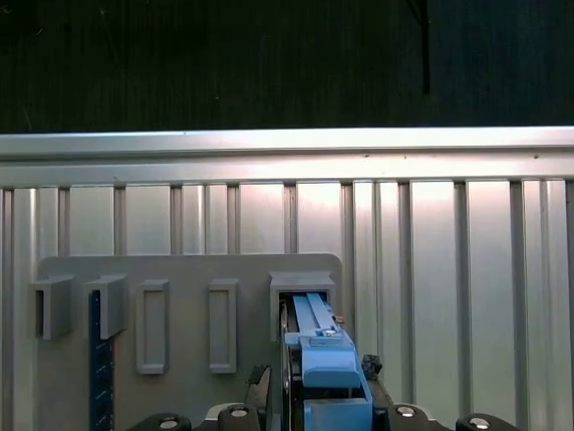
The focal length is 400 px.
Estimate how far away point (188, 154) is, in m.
0.277
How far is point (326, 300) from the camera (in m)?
0.234
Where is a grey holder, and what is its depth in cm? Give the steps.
Pixel: (53, 314)
Endpoints: (50, 278), (51, 339)
Span in pixels = √((51 − 50)² + (339 − 278)²) = 61 px
Physical span ≈ 3.8 cm
Depth = focal length × physical span ÷ span in pixels = 400 × 3.8 ÷ 61 = 24.9 cm
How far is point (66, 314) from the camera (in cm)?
25.8
